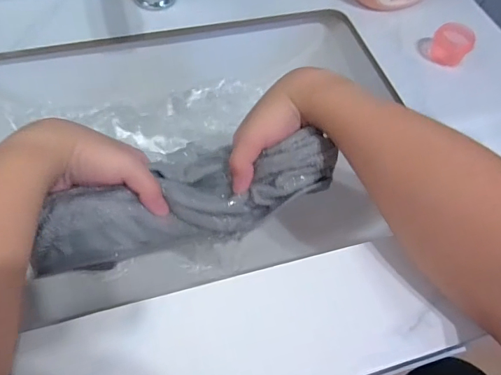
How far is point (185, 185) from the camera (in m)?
0.34
